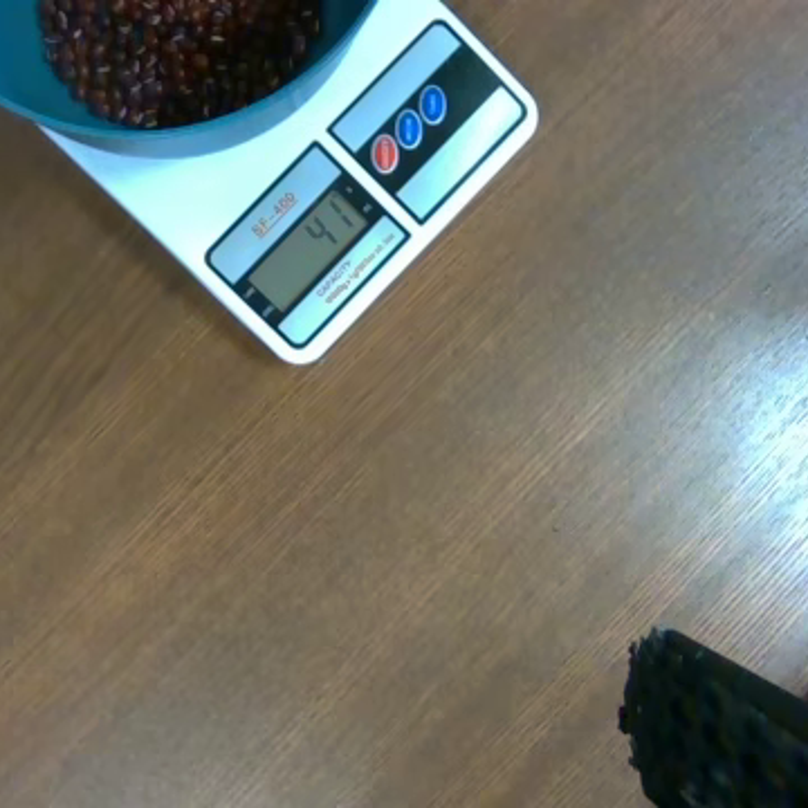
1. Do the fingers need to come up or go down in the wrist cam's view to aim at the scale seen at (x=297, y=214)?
up
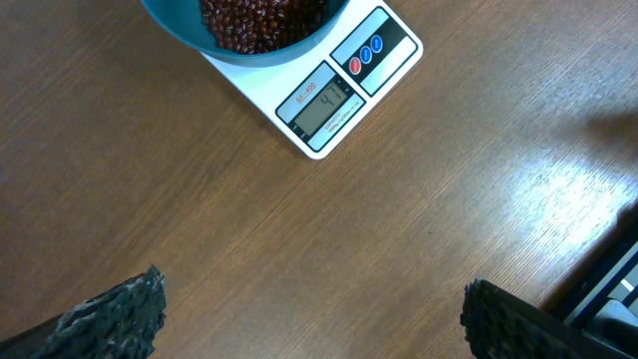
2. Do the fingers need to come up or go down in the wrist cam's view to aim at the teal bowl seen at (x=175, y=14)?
up
